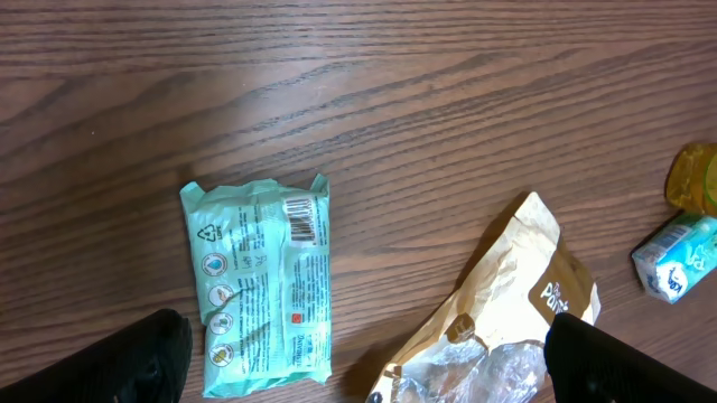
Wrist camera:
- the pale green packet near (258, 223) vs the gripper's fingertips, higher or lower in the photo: higher
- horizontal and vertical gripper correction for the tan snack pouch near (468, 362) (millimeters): right by 79, down by 145
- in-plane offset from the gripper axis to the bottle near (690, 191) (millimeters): right by 282, down by 55
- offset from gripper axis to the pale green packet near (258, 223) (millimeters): left by 53, down by 23
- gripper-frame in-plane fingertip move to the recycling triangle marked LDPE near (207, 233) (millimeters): left by 77, down by 24
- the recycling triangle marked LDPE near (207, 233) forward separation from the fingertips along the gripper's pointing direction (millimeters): 89
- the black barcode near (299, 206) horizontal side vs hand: left
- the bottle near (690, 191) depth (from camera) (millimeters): 307
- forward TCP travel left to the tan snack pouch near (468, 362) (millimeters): 112
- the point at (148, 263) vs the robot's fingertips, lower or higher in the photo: higher
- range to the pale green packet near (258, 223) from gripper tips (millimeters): 113
